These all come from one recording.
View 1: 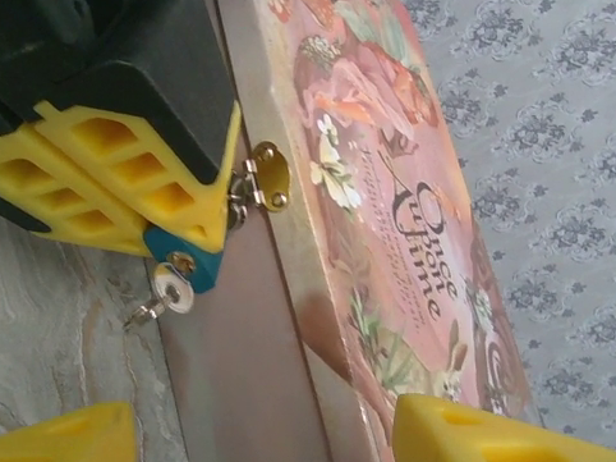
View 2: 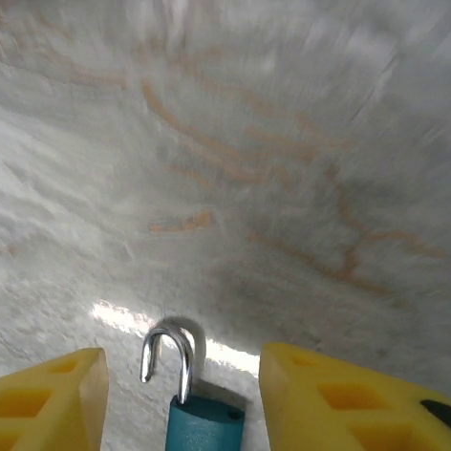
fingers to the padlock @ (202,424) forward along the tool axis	1 centimetre
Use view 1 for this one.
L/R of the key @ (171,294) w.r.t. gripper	left
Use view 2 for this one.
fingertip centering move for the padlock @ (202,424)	1 centimetre right, then 4 centimetres down
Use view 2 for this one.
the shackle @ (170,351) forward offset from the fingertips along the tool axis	3 centimetres
